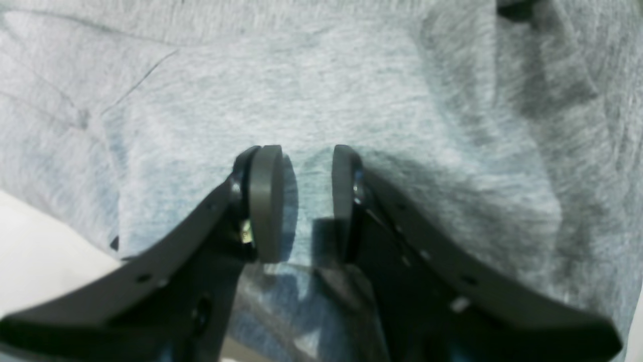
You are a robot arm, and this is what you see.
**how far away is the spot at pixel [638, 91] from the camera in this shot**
Estimated at 9.6 cm.

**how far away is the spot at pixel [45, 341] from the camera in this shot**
Estimated at 3.7 cm.

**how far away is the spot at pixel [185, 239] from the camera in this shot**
Estimated at 6.9 cm.

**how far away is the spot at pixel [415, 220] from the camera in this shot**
Estimated at 7.4 cm.

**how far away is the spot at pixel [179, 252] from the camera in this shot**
Estimated at 6.4 cm.

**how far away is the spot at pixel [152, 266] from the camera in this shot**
Estimated at 6.0 cm.

